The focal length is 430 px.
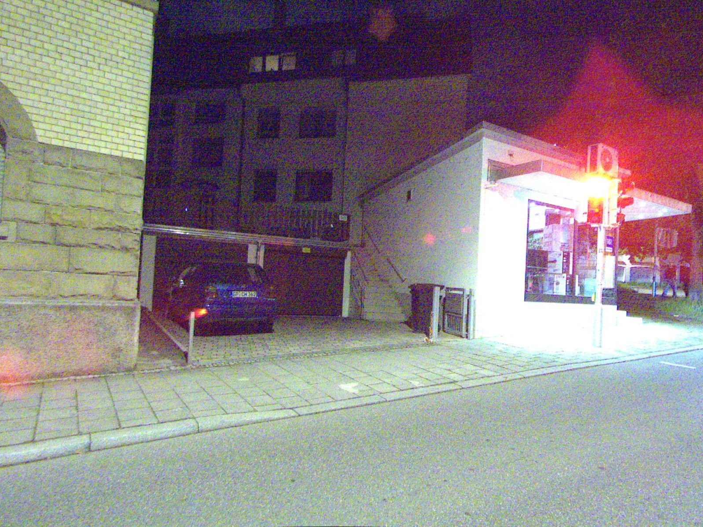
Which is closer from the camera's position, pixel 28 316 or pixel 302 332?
pixel 28 316

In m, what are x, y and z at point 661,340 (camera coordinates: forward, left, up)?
(9.30, -6.46, -1.54)

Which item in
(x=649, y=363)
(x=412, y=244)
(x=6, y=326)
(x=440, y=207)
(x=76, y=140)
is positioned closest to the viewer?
(x=6, y=326)

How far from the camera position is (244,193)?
751 inches

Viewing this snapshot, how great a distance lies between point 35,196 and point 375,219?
1119 centimetres

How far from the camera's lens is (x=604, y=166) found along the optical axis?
10.6 meters

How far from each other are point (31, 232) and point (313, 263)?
897 cm

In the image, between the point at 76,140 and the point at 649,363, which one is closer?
the point at 76,140

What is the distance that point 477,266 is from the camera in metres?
9.08

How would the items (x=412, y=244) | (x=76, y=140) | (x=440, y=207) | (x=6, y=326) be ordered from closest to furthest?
(x=6, y=326) < (x=76, y=140) < (x=440, y=207) < (x=412, y=244)

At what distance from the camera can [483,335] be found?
891 cm

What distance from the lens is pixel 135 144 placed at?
5552mm

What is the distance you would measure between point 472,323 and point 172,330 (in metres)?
5.95

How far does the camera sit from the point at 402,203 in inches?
505

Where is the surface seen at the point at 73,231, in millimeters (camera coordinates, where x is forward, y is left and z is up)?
(5130, 3379, 377)

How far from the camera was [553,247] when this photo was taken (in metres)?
11.1

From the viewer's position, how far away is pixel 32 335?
4.86 metres

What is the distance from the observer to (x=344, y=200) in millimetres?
17628

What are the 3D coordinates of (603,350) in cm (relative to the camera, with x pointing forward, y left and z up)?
(806, -457, -152)

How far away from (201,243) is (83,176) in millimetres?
7136

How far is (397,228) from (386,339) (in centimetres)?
564

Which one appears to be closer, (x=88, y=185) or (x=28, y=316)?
(x=28, y=316)

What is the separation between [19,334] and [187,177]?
50.7ft
